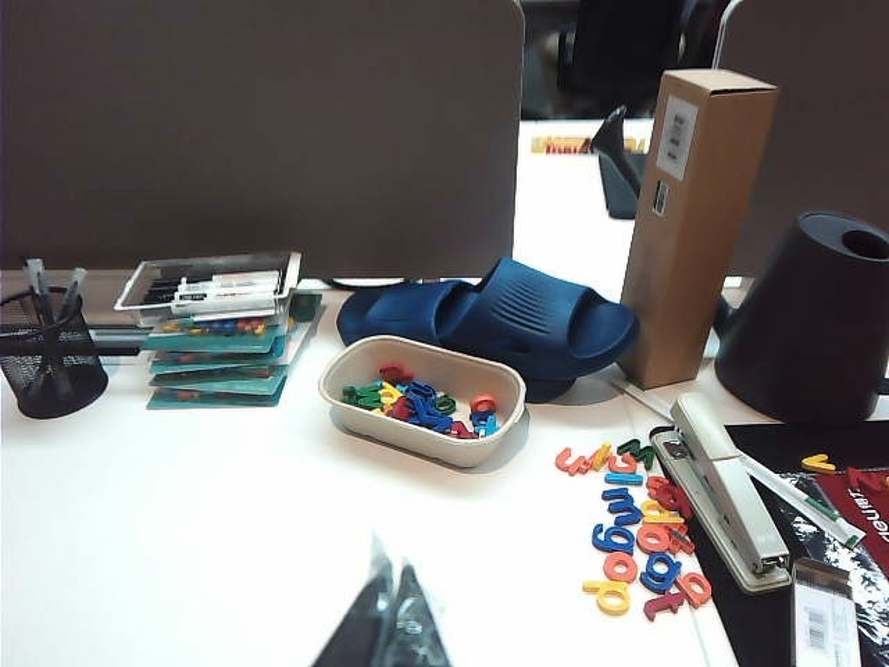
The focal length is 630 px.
**Question:** After rotating the photo 90 degrees clockwise, is the stapler at x=696, y=450 lower or higher than the blue slipper at x=529, y=320?
**Answer:** Lower

**Question:** Passing an item from the spot of the stapler at x=696, y=450 to the spot of the blue slipper at x=529, y=320, which image direction does it move: right or left?
**Answer:** Left

